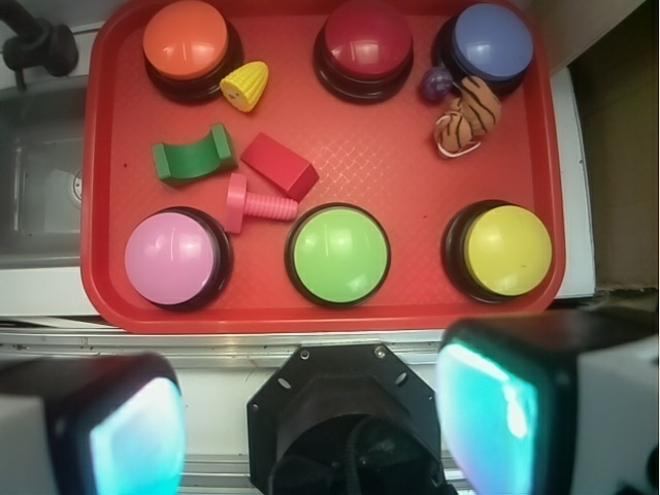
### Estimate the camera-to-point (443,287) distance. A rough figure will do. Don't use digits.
eleven inches

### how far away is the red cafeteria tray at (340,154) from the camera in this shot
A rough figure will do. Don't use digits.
twelve inches

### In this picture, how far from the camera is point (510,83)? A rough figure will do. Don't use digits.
eleven inches

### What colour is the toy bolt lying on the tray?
Pink

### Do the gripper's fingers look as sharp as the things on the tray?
No, the fingers are blurry.

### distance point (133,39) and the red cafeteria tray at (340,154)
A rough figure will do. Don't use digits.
nine inches

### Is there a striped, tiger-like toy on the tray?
Yes, a small striped toy lies near the right side of the tray.

